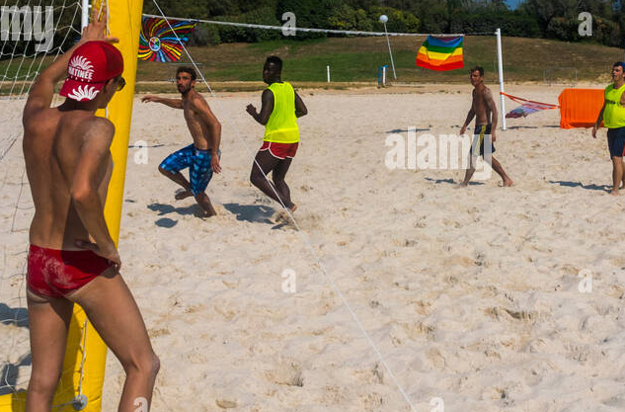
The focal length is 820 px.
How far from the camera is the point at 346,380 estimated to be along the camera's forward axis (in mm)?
4126

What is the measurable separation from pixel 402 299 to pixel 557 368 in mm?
1398

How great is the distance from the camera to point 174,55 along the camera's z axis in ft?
37.1

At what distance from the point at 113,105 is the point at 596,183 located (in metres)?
7.18

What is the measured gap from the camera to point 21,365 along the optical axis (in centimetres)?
459

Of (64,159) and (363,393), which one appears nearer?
(64,159)

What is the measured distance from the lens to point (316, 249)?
22.0ft

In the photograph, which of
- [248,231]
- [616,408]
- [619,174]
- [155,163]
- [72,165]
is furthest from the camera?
[155,163]

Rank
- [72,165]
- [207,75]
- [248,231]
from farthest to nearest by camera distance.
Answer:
[207,75]
[248,231]
[72,165]

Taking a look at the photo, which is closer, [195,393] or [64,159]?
[64,159]

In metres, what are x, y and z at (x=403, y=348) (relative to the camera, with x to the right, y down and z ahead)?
(0.50, 0.78, 4.49)

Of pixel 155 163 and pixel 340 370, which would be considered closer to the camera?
pixel 340 370

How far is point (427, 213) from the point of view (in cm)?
782

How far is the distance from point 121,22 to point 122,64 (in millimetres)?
617

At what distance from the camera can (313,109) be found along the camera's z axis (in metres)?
20.4

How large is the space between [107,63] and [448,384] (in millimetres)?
2199

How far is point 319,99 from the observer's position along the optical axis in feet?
77.6

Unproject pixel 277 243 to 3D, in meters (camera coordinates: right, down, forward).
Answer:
(-0.27, 0.31, 6.94)

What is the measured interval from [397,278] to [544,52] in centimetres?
3789

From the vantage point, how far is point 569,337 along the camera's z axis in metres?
4.47

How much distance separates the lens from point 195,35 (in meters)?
39.9

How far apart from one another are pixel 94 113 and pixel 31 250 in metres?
0.53

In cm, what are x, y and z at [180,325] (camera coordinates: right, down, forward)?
(-76, 71, 504)
